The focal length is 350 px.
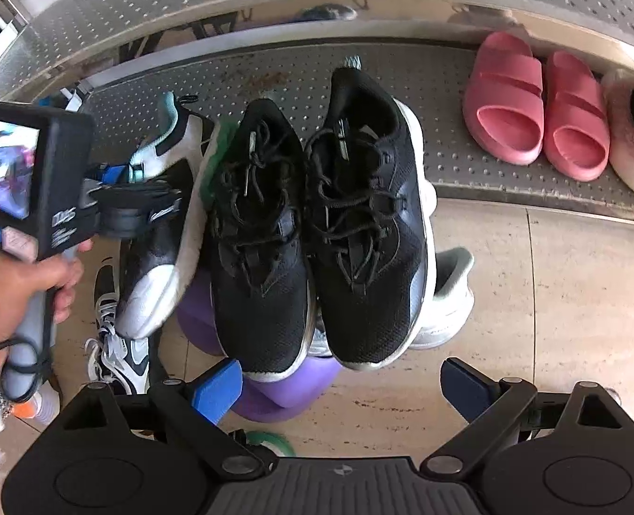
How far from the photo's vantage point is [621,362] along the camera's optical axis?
32.1cm

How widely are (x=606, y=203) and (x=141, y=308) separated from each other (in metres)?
0.551

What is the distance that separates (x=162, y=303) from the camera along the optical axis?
0.286m

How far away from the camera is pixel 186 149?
313 millimetres

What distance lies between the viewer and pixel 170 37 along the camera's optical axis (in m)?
0.494

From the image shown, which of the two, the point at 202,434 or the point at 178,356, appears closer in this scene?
the point at 202,434

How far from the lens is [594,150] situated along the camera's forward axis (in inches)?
13.05

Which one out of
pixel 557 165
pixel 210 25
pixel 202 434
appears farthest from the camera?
pixel 210 25

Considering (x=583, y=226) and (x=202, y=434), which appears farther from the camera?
(x=583, y=226)

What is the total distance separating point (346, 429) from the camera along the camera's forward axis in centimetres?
37.0

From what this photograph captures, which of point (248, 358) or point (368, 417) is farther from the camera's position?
point (368, 417)

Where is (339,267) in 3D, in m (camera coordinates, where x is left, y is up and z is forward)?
(-0.017, -0.008, 0.261)

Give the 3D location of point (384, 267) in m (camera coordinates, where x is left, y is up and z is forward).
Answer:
(-0.049, -0.007, 0.252)

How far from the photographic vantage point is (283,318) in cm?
26.3

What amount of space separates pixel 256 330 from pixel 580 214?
42.3cm

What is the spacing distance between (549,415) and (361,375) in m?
0.330

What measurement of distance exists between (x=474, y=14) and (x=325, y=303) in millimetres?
486

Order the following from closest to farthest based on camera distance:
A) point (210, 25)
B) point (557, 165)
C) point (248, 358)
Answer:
1. point (248, 358)
2. point (557, 165)
3. point (210, 25)

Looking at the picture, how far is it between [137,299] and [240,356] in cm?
10.6

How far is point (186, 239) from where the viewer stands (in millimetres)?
298

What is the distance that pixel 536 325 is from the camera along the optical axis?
0.364 m

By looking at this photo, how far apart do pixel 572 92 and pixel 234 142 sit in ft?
1.372

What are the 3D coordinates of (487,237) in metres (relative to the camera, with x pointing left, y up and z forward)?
(-0.216, 0.028, 0.408)
